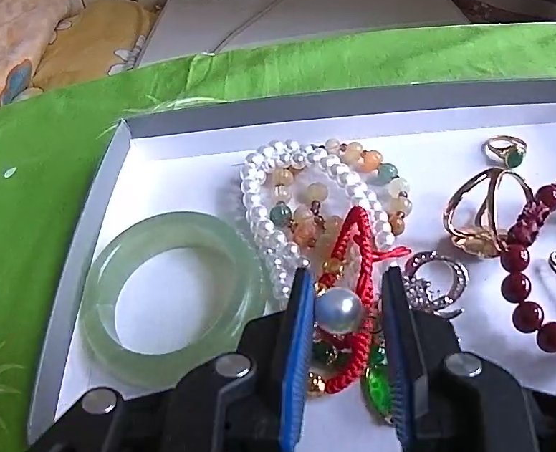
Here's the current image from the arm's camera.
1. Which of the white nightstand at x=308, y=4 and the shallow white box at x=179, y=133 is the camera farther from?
white nightstand
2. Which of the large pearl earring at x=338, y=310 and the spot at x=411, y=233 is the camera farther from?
spot at x=411, y=233
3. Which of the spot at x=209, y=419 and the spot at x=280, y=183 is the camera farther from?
spot at x=280, y=183
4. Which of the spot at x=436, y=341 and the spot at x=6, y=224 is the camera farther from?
spot at x=6, y=224
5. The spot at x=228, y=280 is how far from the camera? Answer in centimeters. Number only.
18.2
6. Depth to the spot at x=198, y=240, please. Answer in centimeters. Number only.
18.7
